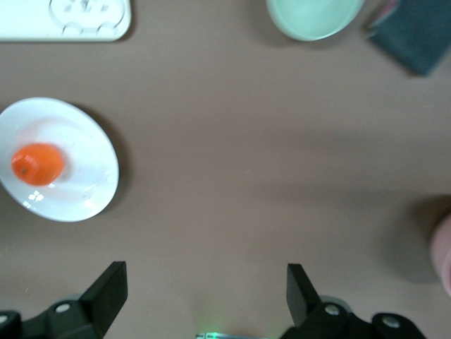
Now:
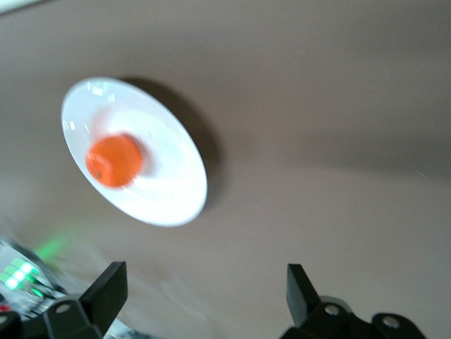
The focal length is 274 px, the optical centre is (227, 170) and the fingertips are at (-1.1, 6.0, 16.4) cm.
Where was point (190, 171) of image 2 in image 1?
[105, 175]
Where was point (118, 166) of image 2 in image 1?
[42, 167]
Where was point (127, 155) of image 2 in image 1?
[52, 160]
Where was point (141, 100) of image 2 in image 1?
[76, 117]
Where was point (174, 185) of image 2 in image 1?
[87, 188]
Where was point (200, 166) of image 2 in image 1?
[115, 169]
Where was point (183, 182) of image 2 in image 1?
[96, 185]
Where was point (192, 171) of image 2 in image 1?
[106, 175]
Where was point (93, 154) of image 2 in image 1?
[21, 154]
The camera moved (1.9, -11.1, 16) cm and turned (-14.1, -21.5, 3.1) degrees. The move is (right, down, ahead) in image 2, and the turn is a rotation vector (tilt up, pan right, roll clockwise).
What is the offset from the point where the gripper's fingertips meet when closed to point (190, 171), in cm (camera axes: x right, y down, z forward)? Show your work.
In image 1: (105, 175)
Lens distortion: small
Without the rotation = (105, 175) rotated by (14.1, 21.5, -3.1) degrees = (213, 112)
Shift in y = 112 − 171 = -59 px
Pixels from centre = 112 − 170 = -58 px
Depth = (focal length × move down − pixels from centre × move ahead) ÷ shift = (274 × (-11.1) − (-58) × 16) ÷ (-59) = (-3041.4 − (-928)) ÷ (-59) = -2113.4 ÷ (-59) = 35.8 cm
Right of the camera = (x − centre x) × depth ÷ focal length = (190 − 227) × 35.8 ÷ 274 = -4.8 cm
Down from the camera = (y − centre y) × depth ÷ focal length = (171 − 170) × 35.8 ÷ 274 = 0.1 cm
From the fingertips = (right, down, depth) − fingertips = (-4.8, 0.1, 35.8) − (-1.1, 6.0, 16.4) = (-3.7, -5.9, 19.4) cm
Would closing now pinch that exact spot? no
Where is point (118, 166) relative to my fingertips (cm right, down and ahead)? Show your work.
In image 1: (42, 167)
Lens distortion: small
Without the rotation = (42, 167) rotated by (14.1, 21.5, -3.1) degrees = (162, 109)
Shift in y = 109 − 166 = -57 px
Pixels from centre = 109 − 170 = -61 px
Depth = (focal length × move down − pixels from centre × move ahead) ÷ shift = (274 × (-11.1) − (-61) × 16) ÷ (-57) = (-3041.4 − (-976)) ÷ (-57) = -2065.4 ÷ (-57) = 36.2 cm
Right of the camera ≈ -14.5 cm
Down from the camera ≈ -0.6 cm
From the fingertips = (right, down, depth) − fingertips = (-14.5, -0.6, 36.2) − (-1.1, 6.0, 16.4) = (-13.4, -6.6, 19.8) cm
Would closing now pinch that exact spot? no
